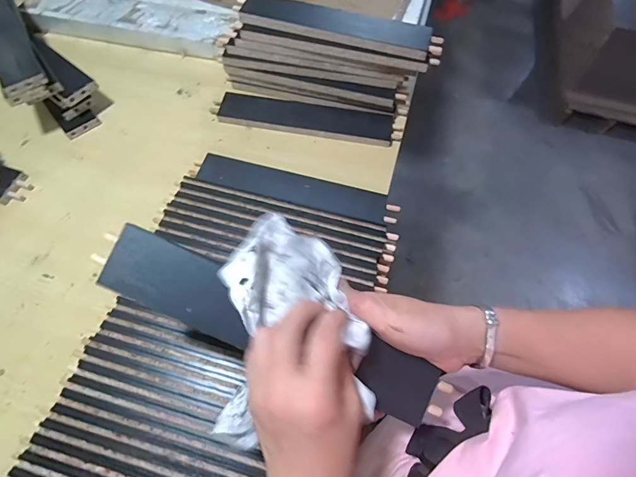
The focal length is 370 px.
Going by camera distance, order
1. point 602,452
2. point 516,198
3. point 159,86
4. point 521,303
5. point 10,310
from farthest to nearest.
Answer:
point 516,198 → point 521,303 → point 159,86 → point 10,310 → point 602,452

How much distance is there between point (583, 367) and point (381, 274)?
0.759 ft

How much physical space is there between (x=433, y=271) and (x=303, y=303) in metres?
1.30

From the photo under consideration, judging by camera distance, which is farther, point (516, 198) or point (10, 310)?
point (516, 198)

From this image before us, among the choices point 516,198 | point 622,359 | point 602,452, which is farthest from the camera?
point 516,198

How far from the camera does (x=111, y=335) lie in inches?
16.92

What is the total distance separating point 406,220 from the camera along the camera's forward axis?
1527 millimetres

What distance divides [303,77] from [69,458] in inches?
23.04

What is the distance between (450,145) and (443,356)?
5.080 feet

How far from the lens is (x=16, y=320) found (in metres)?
0.49

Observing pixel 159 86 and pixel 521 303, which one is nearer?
pixel 159 86

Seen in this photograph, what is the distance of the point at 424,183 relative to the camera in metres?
1.58

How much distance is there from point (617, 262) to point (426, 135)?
90.2 cm

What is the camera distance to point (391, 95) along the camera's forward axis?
60.7 cm

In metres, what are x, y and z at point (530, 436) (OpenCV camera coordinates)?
(0.130, 0.122, 0.230)

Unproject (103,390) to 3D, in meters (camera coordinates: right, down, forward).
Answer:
(-0.233, 0.165, 0.407)

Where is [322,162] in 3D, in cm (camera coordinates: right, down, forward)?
(0.8, -12.4, 61.1)

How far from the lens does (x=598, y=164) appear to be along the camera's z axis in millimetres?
1702

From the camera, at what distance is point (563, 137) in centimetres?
176.0

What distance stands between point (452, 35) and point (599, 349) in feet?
6.59

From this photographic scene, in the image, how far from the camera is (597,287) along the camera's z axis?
140.7cm

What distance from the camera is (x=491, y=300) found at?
143.9 centimetres
